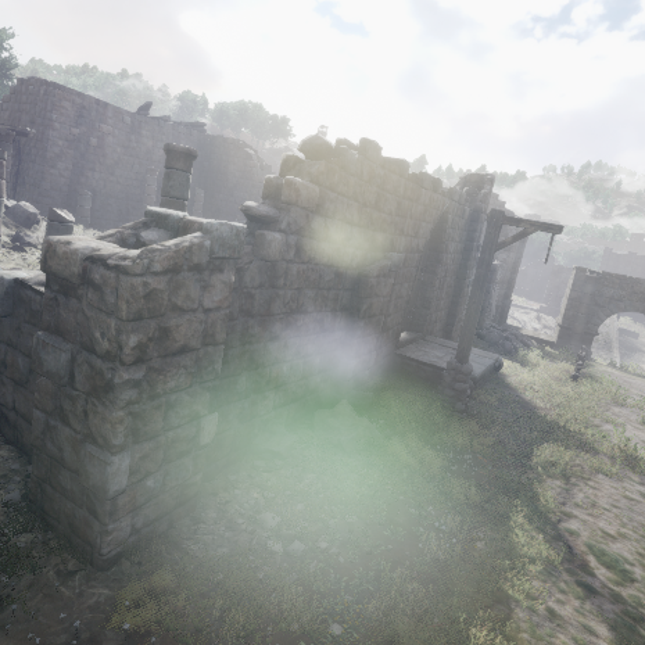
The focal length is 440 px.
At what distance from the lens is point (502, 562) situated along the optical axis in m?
5.53

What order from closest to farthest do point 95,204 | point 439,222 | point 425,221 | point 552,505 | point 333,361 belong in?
point 552,505 → point 333,361 → point 425,221 → point 439,222 → point 95,204

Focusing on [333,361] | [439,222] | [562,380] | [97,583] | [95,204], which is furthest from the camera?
[95,204]

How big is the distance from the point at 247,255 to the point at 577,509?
646 centimetres

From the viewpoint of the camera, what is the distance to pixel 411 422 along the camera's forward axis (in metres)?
9.35

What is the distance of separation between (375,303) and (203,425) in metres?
5.04

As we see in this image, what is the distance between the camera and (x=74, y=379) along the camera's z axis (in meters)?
4.68

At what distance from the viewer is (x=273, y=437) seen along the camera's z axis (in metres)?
7.44

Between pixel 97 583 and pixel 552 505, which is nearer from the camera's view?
pixel 97 583

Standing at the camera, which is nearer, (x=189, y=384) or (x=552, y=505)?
(x=189, y=384)

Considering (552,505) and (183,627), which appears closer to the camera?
(183,627)

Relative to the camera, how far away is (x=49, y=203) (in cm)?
2214

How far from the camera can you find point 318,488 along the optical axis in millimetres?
6645

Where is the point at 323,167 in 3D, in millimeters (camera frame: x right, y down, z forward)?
(34, -2472, 6839)

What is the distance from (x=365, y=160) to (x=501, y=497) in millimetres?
6079

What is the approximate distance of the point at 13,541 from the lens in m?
4.91

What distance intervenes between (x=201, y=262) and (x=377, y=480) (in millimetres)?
4545

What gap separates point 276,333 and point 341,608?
3.63 meters

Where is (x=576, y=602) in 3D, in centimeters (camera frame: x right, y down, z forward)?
(292, 318, 521)

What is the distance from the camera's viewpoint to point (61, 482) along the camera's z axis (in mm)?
4956

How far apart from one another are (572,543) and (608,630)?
141 centimetres

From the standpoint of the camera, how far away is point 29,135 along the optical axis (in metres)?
17.7

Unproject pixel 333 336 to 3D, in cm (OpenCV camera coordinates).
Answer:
(24, 24, 874)
